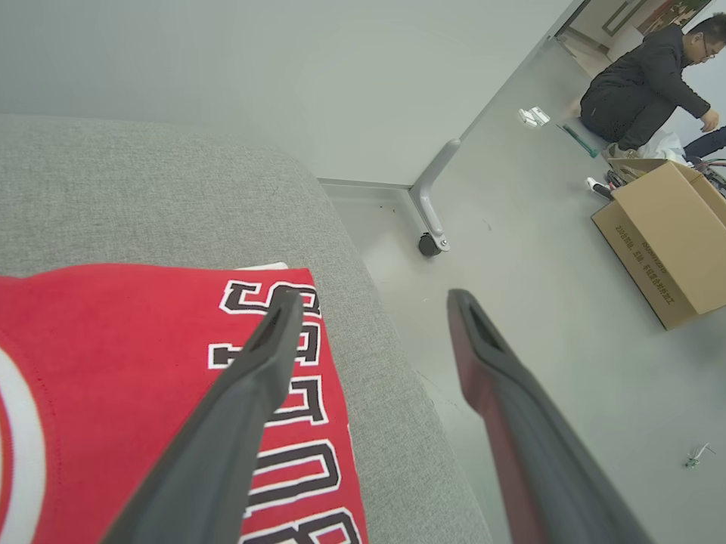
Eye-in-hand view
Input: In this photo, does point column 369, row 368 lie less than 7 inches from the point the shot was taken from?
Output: No
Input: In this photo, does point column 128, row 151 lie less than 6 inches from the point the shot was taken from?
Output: No
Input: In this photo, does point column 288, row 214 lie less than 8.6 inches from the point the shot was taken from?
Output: No
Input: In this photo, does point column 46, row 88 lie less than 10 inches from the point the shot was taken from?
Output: No
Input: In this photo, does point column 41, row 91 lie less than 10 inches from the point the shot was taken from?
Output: No
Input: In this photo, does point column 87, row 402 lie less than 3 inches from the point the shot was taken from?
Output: No
